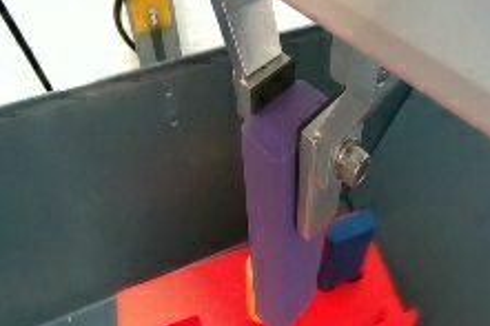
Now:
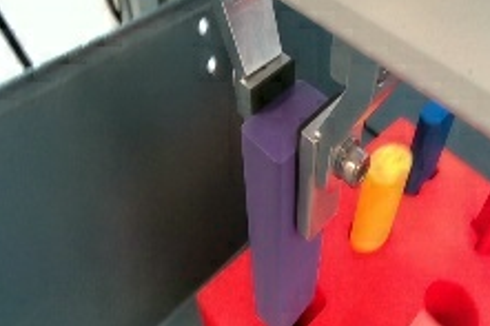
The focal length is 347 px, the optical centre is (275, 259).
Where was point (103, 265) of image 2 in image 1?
[65, 241]
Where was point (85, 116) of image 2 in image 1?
[60, 138]
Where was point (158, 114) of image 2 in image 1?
[122, 148]
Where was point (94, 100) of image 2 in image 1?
[68, 129]
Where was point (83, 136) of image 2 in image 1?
[57, 151]
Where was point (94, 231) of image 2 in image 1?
[60, 216]
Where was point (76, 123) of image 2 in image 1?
[53, 141]
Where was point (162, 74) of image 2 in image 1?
[128, 121]
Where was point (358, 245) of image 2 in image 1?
[250, 313]
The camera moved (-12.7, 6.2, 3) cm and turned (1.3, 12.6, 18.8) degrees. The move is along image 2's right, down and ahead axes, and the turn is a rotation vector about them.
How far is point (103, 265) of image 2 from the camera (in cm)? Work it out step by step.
Same point in image 1: (65, 241)
Lens distortion: small
With the camera's turn undone = (65, 241) rotated by (-1.3, -12.6, -18.8) degrees = (-48, 342)
Parallax in x = -48 - 103 = -151 px
Pixels from centre = -48 - 275 = -323 px
Depth = (focal length × move right - pixels from centre × move ahead) / parallax = (347 × (-12.7) - (-323) × 3) / (-151) = (-4406.9 - (-969)) / (-151) = -3437.9 / (-151) = 22.8 cm
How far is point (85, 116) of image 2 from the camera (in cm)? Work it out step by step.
Same point in image 1: (60, 138)
Lens distortion: small, but non-square pixels can throw off triangulation
Depth ≈ 19.4 cm
